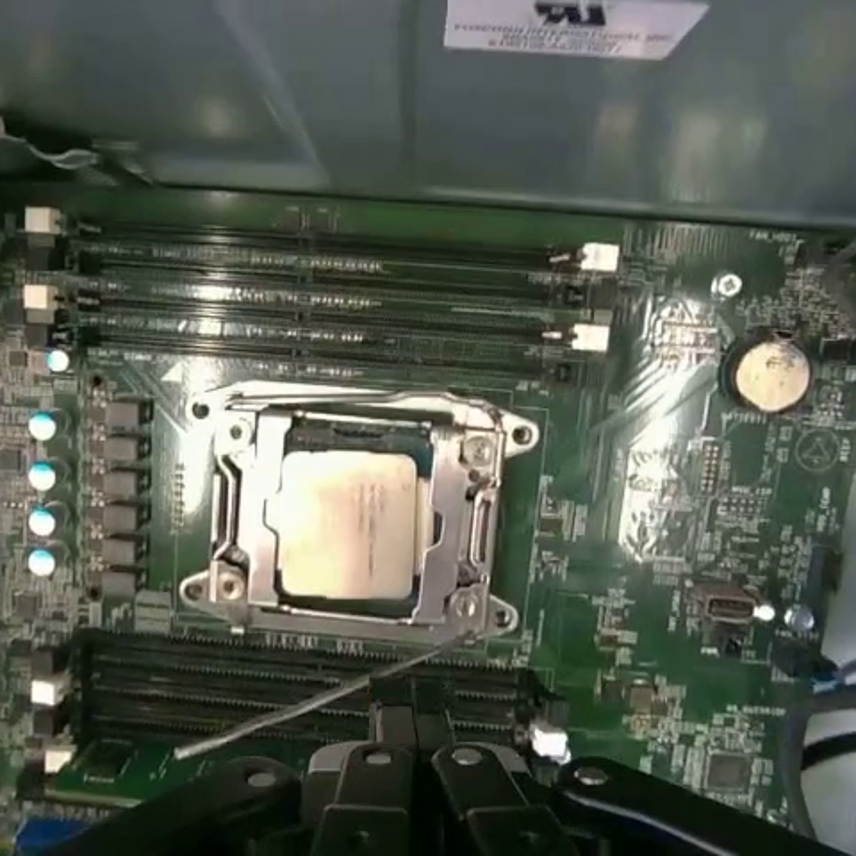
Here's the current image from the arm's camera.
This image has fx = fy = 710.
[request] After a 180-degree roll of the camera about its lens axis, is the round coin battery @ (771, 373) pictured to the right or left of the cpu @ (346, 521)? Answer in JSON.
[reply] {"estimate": "left"}
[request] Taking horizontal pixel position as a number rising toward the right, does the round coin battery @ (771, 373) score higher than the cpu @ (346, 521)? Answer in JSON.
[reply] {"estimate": "yes"}
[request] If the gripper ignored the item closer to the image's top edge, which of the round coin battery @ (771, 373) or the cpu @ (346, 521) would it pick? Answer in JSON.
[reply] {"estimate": "the cpu"}
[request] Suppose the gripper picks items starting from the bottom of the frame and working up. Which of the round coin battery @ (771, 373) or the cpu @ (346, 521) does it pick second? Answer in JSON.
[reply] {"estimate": "the round coin battery"}
